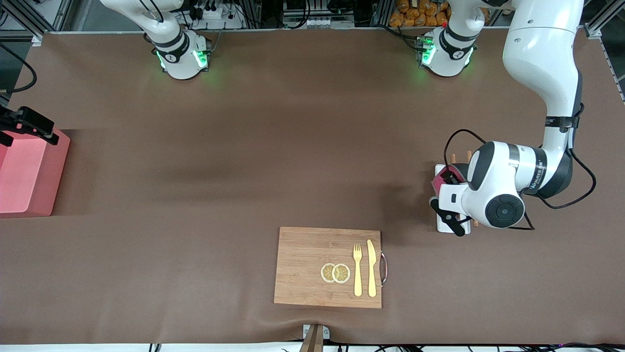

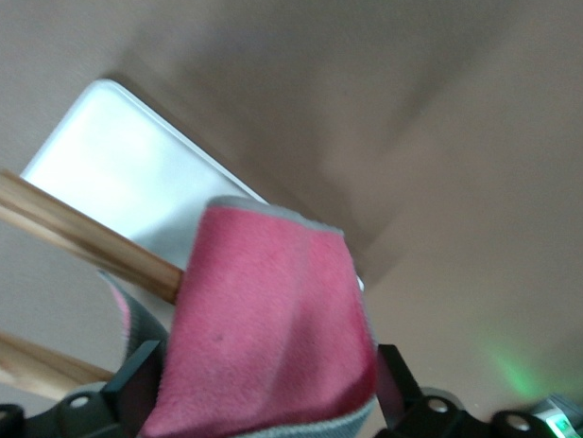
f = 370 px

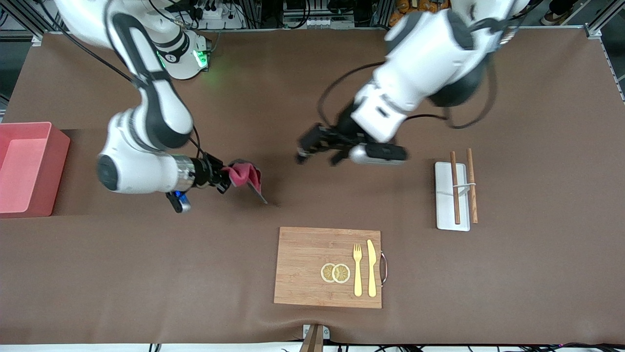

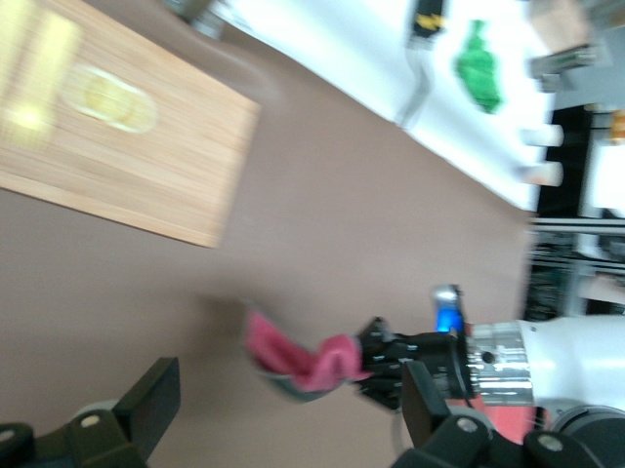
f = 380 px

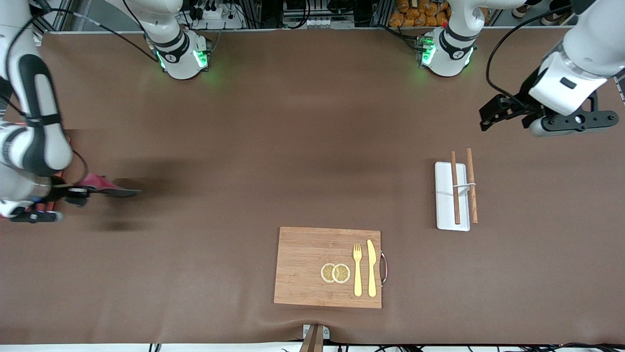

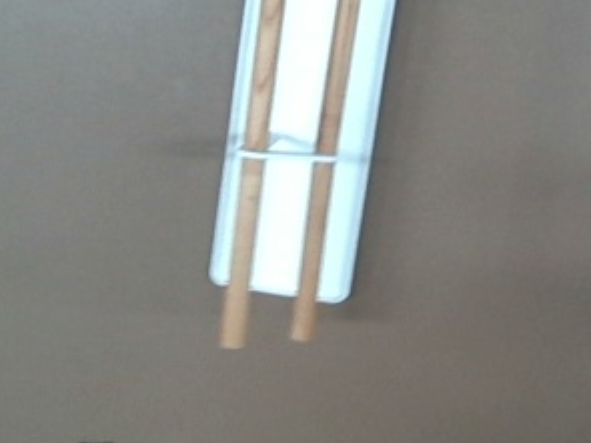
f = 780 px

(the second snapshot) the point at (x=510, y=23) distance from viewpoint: 226 mm.
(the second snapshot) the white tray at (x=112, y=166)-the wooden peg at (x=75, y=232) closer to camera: The wooden peg.
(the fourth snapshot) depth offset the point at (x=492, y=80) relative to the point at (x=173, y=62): 497 mm.
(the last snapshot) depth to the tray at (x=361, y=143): 572 mm.
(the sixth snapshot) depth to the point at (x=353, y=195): 577 mm.
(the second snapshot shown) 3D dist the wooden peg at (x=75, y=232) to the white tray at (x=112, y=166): 95 mm.
